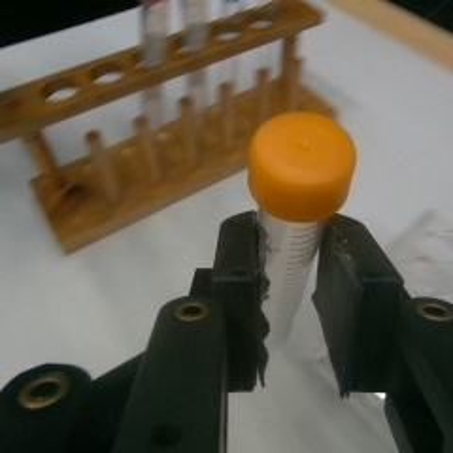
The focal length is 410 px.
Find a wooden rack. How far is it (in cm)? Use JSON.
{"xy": [136, 174], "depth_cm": 29.7}
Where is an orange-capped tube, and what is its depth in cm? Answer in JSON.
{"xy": [302, 155], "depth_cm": 6.4}
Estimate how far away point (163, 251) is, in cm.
27.5
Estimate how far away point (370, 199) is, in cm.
30.5
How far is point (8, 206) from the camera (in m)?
0.298
